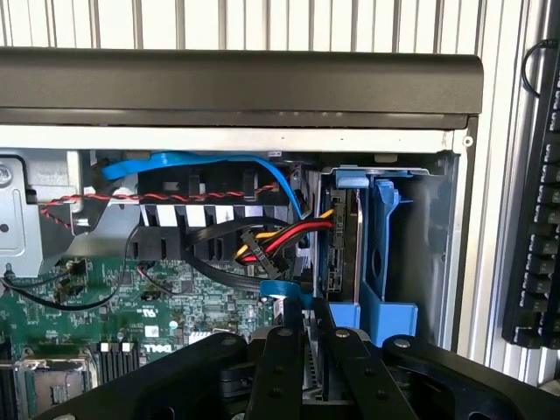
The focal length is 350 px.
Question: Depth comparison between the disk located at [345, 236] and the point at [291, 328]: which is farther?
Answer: the disk located at [345, 236]

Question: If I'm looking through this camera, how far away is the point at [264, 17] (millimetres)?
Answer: 321 mm

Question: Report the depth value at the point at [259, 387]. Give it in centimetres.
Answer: 7.6 cm

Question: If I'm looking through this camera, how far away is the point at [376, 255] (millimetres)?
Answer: 233 mm

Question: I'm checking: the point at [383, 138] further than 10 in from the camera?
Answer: no

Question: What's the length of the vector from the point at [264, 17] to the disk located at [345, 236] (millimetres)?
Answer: 241 mm

